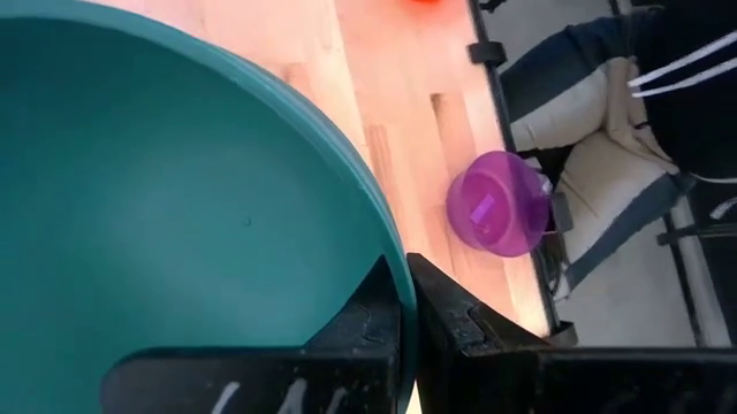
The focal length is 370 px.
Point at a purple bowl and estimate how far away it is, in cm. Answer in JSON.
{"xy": [498, 202], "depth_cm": 45.2}
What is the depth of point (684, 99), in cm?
52.7
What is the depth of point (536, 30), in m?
1.229
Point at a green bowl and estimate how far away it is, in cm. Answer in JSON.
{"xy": [198, 230], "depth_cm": 13.2}
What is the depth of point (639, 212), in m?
0.615
